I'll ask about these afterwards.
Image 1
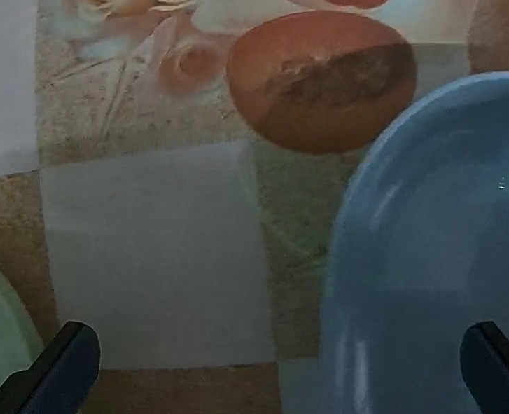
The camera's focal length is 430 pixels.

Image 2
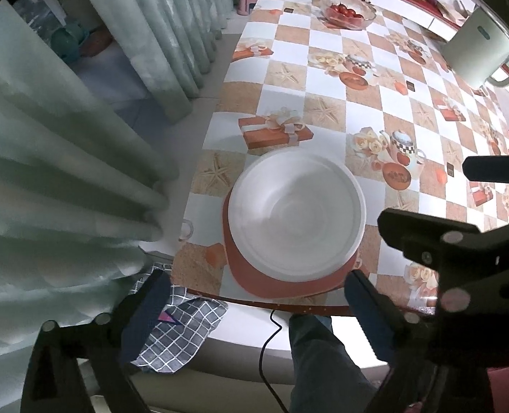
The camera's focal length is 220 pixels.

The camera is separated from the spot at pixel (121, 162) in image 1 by 12 cm.
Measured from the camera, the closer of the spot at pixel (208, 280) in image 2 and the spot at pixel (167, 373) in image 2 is the spot at pixel (208, 280) in image 2.
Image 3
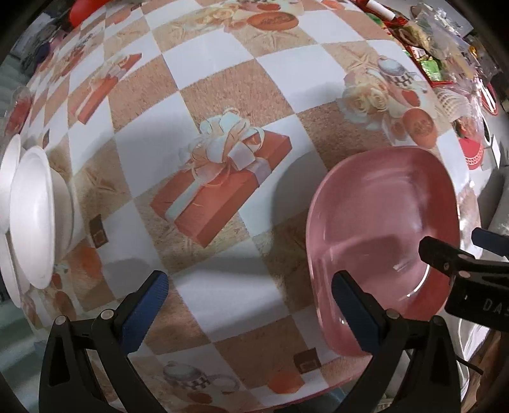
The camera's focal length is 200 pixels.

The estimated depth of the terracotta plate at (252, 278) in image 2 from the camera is 21 cm.
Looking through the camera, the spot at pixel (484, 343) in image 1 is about 9 cm away.
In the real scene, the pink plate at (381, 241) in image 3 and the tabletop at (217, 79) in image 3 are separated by 18 cm, point to point.
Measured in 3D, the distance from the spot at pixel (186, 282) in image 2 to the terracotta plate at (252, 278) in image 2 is 9 cm.
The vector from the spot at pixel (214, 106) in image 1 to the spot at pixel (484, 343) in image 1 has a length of 9 cm.
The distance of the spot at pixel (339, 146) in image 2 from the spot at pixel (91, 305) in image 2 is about 70 cm.
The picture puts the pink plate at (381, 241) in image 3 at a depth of 12 cm.
